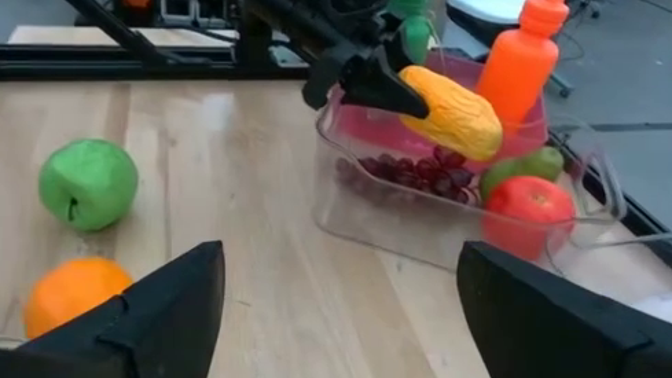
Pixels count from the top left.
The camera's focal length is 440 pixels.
How far is the tomato at 531,226 laterally from where the fingertips are (mm)? Format: JSON Count right as positive. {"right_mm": 177}
How far in front of the tool tip does the apple at 88,179 sit along the approach axis, ignoring sideways offset (mm)? Format: JSON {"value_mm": 240}
What lateral offset separates the apple at 88,179 from the gripper's fingertips (mm)? Format: JSON Count right as positive. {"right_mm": -183}
How much farther forward along the gripper's axis is the tomato at 531,226 than the fingertips (mm)? Format: JSON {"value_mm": 220}
